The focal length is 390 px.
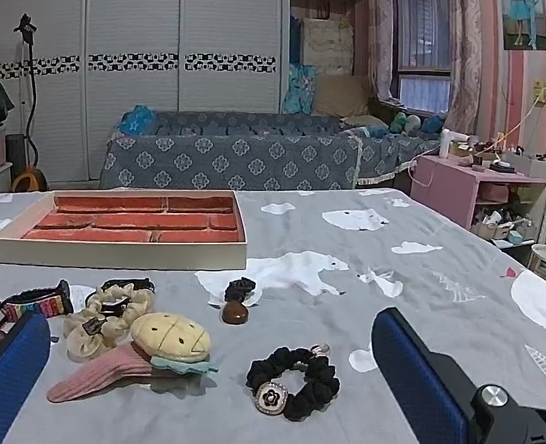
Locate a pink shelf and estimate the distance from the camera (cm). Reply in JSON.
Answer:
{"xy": [492, 193], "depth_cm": 190.7}

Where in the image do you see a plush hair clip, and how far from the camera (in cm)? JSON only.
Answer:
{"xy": [145, 355], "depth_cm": 27.0}

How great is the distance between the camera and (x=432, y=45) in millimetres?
3191

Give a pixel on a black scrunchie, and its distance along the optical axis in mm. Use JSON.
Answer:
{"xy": [293, 381], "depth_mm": 287}

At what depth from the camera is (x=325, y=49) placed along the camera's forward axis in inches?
154.04

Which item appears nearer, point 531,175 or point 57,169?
point 531,175

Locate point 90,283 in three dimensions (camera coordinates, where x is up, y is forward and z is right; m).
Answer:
(-0.072, 0.407, -0.205)

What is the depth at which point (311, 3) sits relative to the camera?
3826mm

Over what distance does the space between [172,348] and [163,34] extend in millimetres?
3758

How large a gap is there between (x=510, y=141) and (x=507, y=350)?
251.3 centimetres

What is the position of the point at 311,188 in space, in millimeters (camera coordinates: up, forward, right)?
(171, 2037, 201)

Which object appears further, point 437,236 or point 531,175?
point 531,175

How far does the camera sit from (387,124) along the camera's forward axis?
3.665m

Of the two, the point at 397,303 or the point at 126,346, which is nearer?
the point at 126,346

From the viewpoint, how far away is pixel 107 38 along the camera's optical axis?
322.1cm

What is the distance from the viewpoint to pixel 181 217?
629 millimetres

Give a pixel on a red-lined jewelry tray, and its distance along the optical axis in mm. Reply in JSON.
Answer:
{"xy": [119, 252], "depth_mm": 438}

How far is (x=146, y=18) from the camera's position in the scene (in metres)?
3.264

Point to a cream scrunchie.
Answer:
(107, 317)

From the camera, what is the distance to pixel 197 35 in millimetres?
3455

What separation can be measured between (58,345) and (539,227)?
2.581 metres

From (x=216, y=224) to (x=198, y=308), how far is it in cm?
24.4
